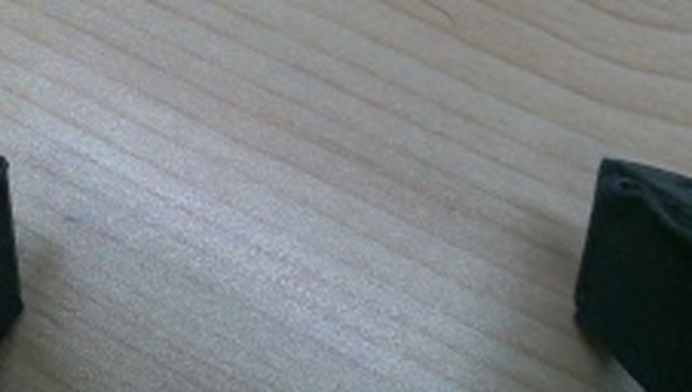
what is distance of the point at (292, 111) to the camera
11.1 centimetres
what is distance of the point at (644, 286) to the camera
8.1 centimetres
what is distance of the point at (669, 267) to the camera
7.7 centimetres
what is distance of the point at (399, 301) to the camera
10.3 centimetres
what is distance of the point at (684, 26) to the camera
12.7 centimetres
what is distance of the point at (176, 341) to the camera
9.7 centimetres
